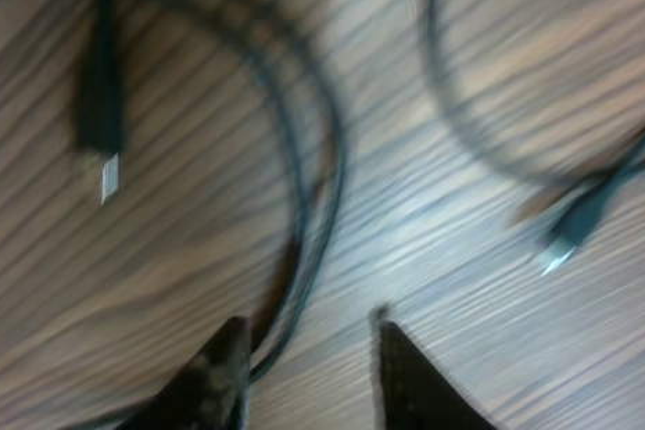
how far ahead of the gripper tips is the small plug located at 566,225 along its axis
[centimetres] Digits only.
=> 7.7
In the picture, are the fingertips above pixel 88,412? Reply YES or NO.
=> YES
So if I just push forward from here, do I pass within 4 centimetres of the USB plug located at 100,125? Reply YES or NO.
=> NO
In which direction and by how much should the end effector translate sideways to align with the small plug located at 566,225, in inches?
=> 3.8 to the right
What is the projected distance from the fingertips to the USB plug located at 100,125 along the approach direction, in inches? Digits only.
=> 2.4
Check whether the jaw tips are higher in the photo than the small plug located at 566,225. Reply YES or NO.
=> NO
